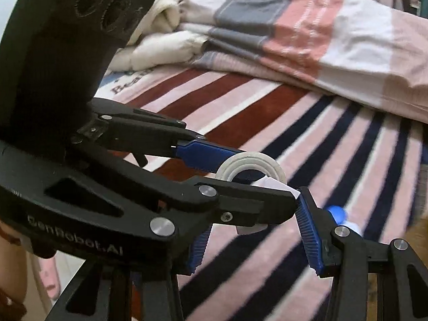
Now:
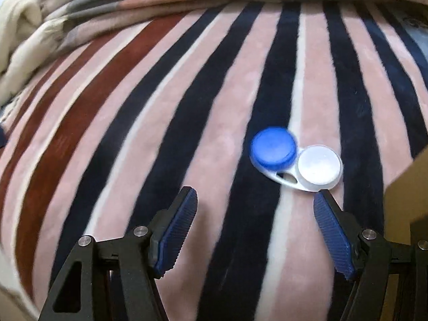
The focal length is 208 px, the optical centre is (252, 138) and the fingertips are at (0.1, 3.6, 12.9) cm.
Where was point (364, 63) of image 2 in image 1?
[403, 183]
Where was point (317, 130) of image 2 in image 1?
[358, 215]
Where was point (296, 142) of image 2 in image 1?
[346, 216]
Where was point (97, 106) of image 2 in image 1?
[236, 145]
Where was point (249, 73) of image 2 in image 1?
[337, 168]
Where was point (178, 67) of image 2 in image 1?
[297, 144]
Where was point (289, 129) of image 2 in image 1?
[344, 209]
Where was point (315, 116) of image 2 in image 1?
[361, 208]
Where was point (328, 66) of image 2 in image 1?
[380, 180]
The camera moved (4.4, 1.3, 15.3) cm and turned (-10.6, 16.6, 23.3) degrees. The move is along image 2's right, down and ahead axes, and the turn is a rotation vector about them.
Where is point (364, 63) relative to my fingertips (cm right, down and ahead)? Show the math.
In image 1: (403, 183)
Lens distortion: too large to triangulate
Depth ≈ 19.9 cm
Right of the camera ≈ 12.7 cm
Down from the camera ≈ -8.4 cm
Offset = (right, down, depth) − fingertips = (12.7, -8.4, 19.9) − (0.1, 3.6, 12.9) = (12.6, -12.0, 7.0) cm
Between the fingers? no
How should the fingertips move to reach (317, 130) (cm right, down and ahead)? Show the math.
In image 1: (358, 215)
Lens distortion: too large to triangulate
Depth ≈ 15.2 cm
Right of the camera ≈ 5.0 cm
Down from the camera ≈ -0.6 cm
Offset = (right, down, depth) − fingertips = (5.0, -0.6, 15.2) − (0.1, 3.6, 12.9) = (4.9, -4.2, 2.3) cm
Between the fingers? no
